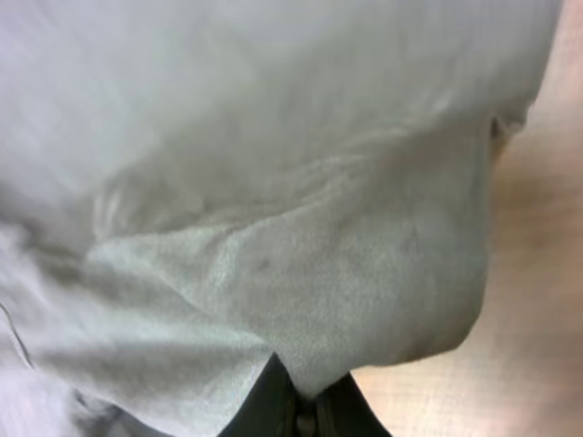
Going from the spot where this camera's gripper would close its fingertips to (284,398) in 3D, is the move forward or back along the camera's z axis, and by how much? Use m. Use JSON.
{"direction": "back", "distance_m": 0.030}

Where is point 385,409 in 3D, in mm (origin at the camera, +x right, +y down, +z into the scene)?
(45, 92, 188)

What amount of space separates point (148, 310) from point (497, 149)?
8.41 inches

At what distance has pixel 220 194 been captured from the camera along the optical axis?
0.226 metres

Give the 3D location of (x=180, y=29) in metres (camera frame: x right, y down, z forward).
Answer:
(-0.061, -0.105, 0.218)

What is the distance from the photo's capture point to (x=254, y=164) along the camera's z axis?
0.212 metres

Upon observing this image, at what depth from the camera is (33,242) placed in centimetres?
30.4

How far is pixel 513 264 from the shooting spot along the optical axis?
0.155 meters

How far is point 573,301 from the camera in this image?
0.480ft

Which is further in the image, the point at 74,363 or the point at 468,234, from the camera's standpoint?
the point at 74,363

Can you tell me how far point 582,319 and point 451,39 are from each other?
121 millimetres

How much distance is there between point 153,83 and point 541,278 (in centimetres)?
22.4

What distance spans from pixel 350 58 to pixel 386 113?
0.031m

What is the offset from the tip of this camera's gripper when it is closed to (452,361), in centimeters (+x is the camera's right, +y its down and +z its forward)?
(6.8, 2.8, 7.6)

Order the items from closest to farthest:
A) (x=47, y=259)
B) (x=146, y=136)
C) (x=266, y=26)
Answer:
(x=266, y=26) < (x=146, y=136) < (x=47, y=259)

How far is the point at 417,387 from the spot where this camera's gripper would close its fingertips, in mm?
110

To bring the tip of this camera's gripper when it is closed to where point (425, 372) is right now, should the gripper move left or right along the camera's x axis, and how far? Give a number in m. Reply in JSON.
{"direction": "right", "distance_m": 0.058}

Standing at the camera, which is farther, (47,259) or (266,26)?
(47,259)

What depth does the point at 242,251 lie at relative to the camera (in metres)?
0.216

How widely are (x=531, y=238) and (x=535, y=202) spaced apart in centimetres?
1.4

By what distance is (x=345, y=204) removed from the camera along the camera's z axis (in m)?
0.186

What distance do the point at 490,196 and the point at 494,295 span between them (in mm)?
41

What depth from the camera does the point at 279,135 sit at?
20.2 cm

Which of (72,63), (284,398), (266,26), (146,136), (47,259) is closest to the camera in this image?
(284,398)

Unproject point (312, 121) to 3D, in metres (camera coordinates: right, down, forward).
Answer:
(0.011, -0.047, 0.192)

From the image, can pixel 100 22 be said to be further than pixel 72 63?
No

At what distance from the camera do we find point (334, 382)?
0.225 ft
